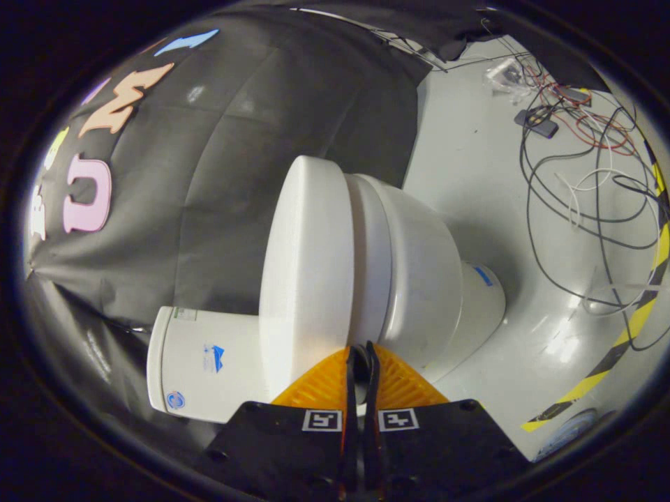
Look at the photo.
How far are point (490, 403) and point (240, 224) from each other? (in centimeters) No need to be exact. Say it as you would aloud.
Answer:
Eighty centimetres.
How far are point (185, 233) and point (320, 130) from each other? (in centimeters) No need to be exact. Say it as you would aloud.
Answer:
Fifty-two centimetres.
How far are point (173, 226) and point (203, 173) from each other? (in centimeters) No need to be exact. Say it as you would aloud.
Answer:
Nineteen centimetres.
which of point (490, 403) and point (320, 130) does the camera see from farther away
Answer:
Point (320, 130).
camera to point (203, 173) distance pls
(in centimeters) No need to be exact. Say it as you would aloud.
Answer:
Fifty-three centimetres.
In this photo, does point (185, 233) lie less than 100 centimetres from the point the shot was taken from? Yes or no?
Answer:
Yes.
